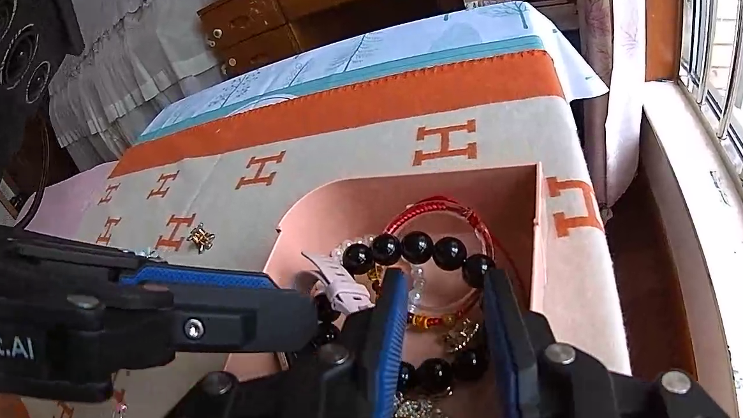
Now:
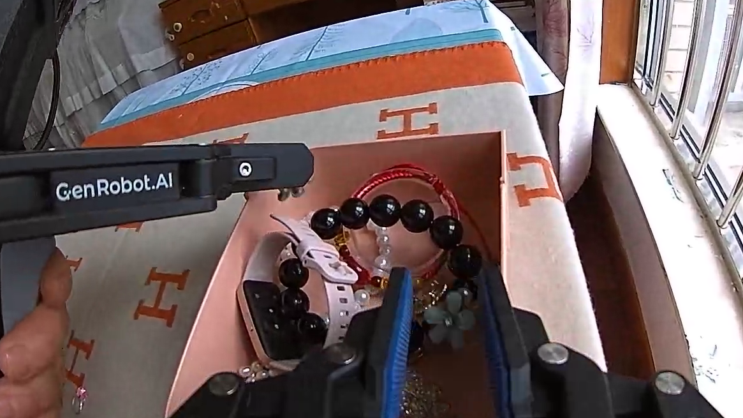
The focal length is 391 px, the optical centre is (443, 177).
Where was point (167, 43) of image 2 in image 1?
[208, 49]
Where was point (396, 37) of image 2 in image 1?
[434, 46]
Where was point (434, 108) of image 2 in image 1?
[473, 125]
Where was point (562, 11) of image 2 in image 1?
[605, 9]
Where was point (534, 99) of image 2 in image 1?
[579, 103]
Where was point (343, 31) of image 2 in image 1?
[381, 39]
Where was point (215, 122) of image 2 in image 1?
[254, 138]
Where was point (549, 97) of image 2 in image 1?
[594, 100]
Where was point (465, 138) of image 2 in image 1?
[500, 171]
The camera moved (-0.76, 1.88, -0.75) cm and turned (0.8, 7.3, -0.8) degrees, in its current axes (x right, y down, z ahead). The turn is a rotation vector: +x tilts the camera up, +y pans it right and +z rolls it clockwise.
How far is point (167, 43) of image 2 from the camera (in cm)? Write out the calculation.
Same point in image 1: (208, 49)
Lens distortion: too large to triangulate
Depth by eye ≈ 114.1 cm
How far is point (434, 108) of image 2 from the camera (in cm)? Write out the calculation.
Same point in image 1: (473, 125)
Lens distortion: small
With the camera's turn undone = (473, 125) rotated by (-0.8, -7.3, 0.8) degrees = (424, 131)
Disparity in y = 131 − 108 = 23 px
Pixels from centre = 131 − 177 = -46 px
Depth = (focal length × move down − pixels from centre × move ahead) / disparity = (391 × 1.88 − (-46) × (-0.75)) / 23 = (735.08 − 34.5) / 23 = 700.58 / 23 = 30.5 cm
